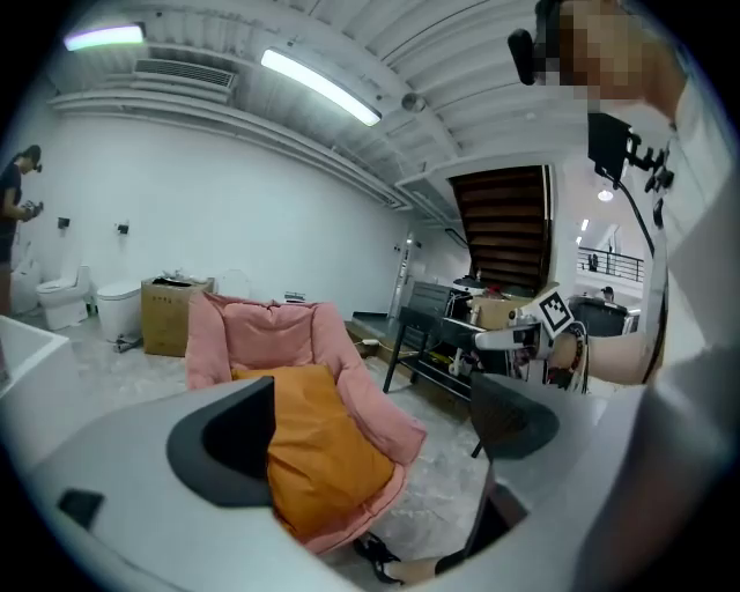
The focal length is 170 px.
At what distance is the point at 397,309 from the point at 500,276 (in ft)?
7.207

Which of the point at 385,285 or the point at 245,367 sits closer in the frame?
the point at 245,367

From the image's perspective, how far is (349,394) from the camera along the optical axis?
61.7 cm

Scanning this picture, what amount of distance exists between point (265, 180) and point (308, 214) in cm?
74.6

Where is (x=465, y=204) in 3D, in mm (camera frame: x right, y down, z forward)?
(1455, -1408, 2379)

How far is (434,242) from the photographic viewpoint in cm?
436.5

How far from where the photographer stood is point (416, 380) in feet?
5.945

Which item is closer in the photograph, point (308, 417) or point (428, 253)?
point (308, 417)

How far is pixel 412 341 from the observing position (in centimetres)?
209.9

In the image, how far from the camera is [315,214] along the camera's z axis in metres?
2.385

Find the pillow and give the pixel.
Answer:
(326,456)

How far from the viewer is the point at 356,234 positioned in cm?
291.2

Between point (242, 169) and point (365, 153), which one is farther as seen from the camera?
point (365, 153)

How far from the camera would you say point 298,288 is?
242.9 centimetres

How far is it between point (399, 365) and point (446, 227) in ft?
10.299

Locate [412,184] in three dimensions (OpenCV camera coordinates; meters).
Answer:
(0.632, -1.744, 2.487)

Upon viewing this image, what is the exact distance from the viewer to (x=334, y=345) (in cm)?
74.0

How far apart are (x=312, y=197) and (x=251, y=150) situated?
1.072m
